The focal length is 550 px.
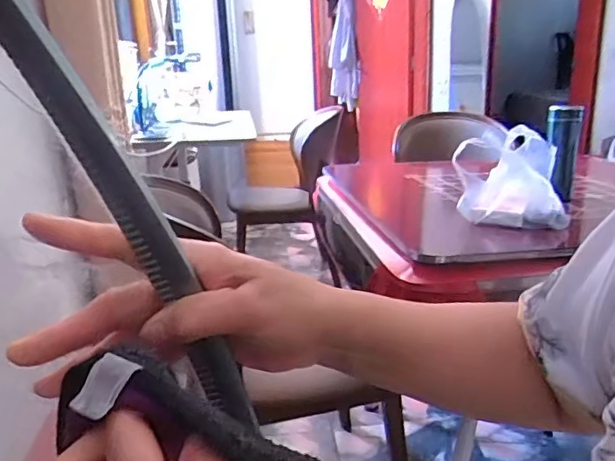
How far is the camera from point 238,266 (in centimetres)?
30.0

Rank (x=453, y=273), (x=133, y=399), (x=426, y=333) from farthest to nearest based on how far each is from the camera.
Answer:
(x=453, y=273), (x=426, y=333), (x=133, y=399)

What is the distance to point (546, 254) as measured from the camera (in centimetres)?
89.7

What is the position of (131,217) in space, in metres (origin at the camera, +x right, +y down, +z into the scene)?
(-0.087, -0.006, 0.271)

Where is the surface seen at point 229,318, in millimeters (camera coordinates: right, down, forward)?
(-40, 45, 285)

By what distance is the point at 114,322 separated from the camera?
0.963 feet

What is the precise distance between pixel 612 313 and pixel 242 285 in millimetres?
195

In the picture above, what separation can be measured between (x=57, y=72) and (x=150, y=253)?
9.7 cm

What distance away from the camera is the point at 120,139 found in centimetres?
178.8

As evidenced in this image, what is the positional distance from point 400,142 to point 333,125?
0.743 m

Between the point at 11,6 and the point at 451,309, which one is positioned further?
the point at 451,309

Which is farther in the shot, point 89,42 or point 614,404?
point 89,42

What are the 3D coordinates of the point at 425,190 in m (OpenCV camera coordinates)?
(0.306, -0.103, 1.427)

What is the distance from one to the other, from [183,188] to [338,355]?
1057mm

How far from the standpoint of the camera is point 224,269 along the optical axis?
0.297 m

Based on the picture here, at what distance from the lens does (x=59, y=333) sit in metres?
0.288

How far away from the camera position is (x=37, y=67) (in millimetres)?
228

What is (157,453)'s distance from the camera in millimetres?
235

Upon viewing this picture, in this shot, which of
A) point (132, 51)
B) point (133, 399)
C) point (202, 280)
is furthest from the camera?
point (132, 51)

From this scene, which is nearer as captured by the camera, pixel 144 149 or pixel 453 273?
pixel 453 273

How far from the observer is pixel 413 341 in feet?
1.170

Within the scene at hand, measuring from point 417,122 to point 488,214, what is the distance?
120.0 cm

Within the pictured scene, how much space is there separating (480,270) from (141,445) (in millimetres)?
731
